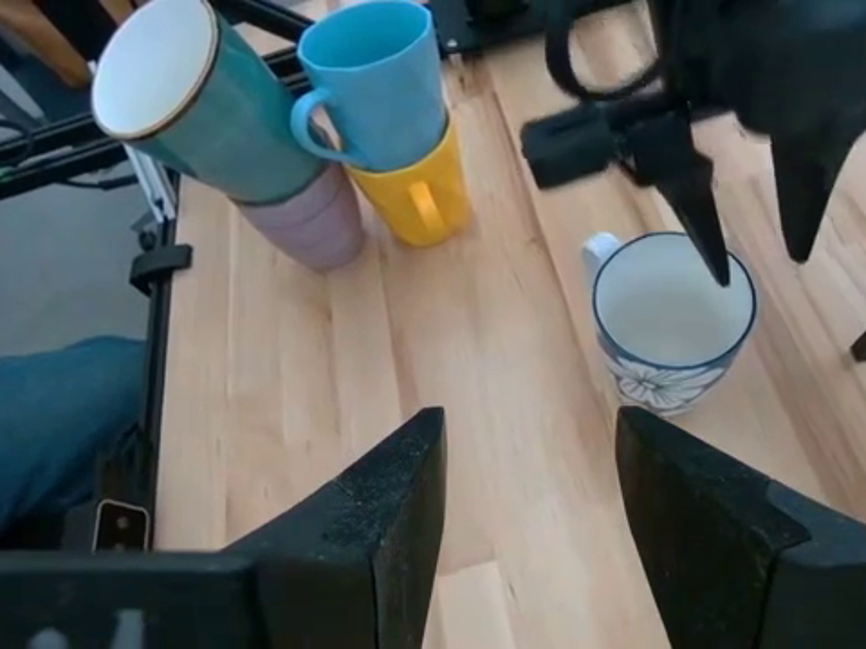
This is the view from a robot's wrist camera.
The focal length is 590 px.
Does the mug at (192,101) come after or before the image centre in a left-to-right scan? before
Sweeping sideways from the photo's centre, which direction gets you to the mug at (192,101) before you hit the edge, left or right? left
Annotating this image, I draw a line starting at the gripper and ending at the yellow handle at (421,191). Does it head right or left? left
